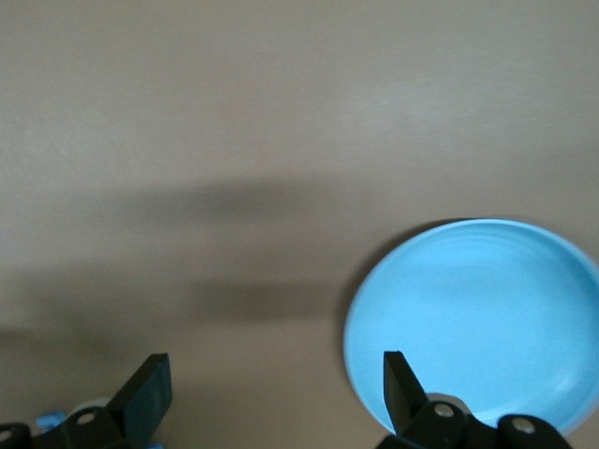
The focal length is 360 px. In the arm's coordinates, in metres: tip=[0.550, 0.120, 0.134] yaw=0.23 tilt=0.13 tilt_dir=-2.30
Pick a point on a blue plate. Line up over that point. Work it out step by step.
Blue plate: pixel (488, 303)
Where the gripper would land: (304, 266)
Offset right in the image ≈ 0.147 m
Offset up in the image ≈ -0.028 m
Image right, in the arm's axes = (cos(yaw), sin(yaw)) = (cos(0.23), sin(0.23)) = (0.974, 0.228)
Image up, in the arm's axes = (-sin(yaw), cos(yaw)) = (-0.228, 0.974)
Move = offset right × image right + offset up × image up = 0.147 × (0.974, 0.228) + (-0.028) × (-0.228, 0.974) = (0.150, 0.006) m
Goal = tip + move = (0.550, 0.120) + (0.150, 0.006) = (0.700, 0.126) m
Distance to move = √(0.150² + 0.006²) = 0.150 m
Lined up before moving (within 0.02 m)? 0.150 ≥ 0.02, so no
